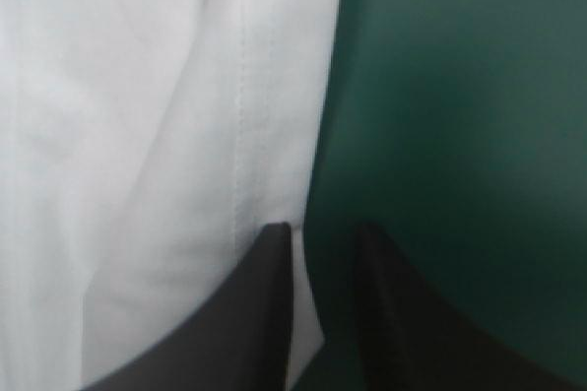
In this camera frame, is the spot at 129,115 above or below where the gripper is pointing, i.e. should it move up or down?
Looks like up.
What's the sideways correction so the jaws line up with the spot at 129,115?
5.0 centimetres left or so.
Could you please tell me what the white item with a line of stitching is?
It is a piece of white fabric with a stitched hem.
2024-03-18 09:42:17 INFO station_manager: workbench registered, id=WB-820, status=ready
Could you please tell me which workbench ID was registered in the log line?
The registered workbench ID is WB-820.
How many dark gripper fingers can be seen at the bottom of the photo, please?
Two fingers.
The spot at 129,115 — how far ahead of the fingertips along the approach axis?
About 1.9 centimetres, forward only.
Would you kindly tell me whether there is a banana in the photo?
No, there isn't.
